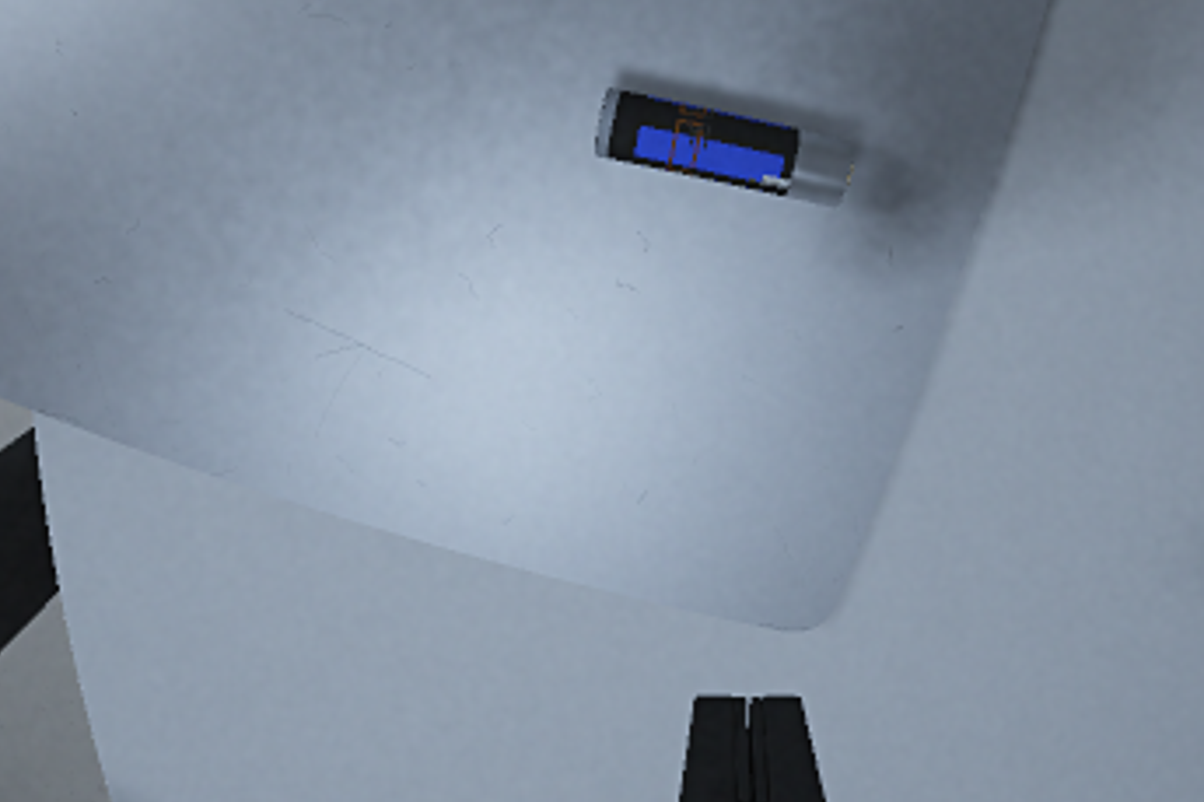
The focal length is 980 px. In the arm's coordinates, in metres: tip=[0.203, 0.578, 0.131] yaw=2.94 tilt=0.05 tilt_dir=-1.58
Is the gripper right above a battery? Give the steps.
Battery: pixel (722, 148)
Where the gripper would land: (734, 405)
Offset right in the image: about -0.007 m
Offset up in the image: about 0.077 m
Image right, in the arm's axes = (cos(yaw), sin(yaw)) = (cos(2.94), sin(2.94)) = (-0.980, 0.200)
Image up, in the arm's axes = (-sin(yaw), cos(yaw)) = (-0.200, -0.980)
Move = offset right * image right + offset up * image up = -0.007 * (-0.980, 0.200) + 0.077 * (-0.200, -0.980) = (-0.009, -0.077) m
Goal = tip + move = (0.203, 0.578) + (-0.009, -0.077) = (0.194, 0.501) m
Length of the move = sqrt((-0.009)^2 + (-0.077)^2) = 0.078 m
Lined up (within 0.02 m)? 0.078 >= 0.02, so no
